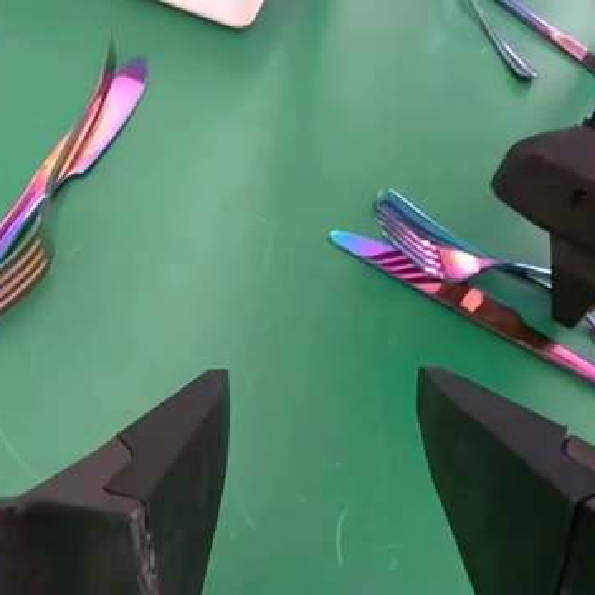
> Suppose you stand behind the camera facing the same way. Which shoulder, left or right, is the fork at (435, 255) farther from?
left
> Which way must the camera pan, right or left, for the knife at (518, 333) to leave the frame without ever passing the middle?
left
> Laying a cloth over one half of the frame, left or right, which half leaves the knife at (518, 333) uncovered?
left
